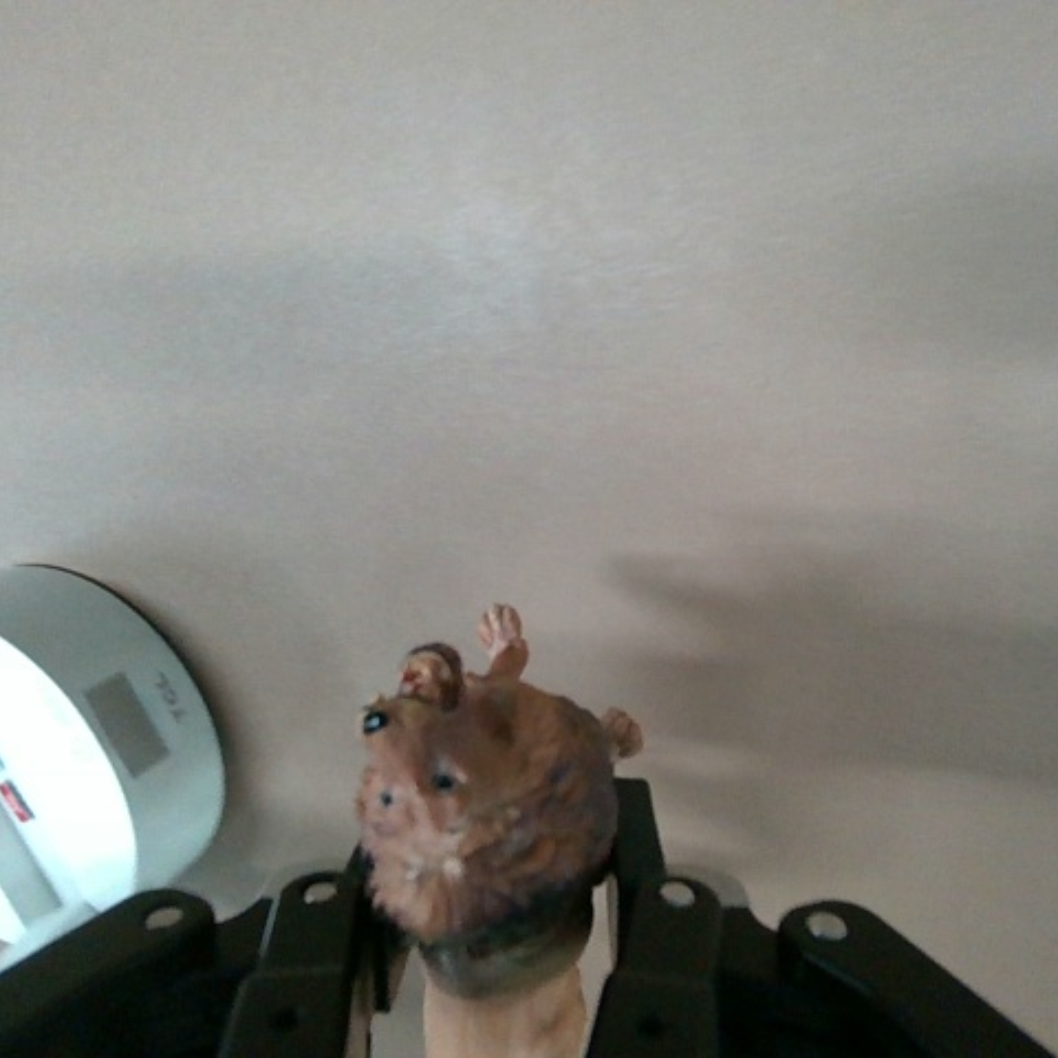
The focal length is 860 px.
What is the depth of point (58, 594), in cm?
25.1
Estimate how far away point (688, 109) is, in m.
0.171
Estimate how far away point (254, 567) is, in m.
0.239
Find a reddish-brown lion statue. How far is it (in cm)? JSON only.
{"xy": [488, 805], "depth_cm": 10.6}
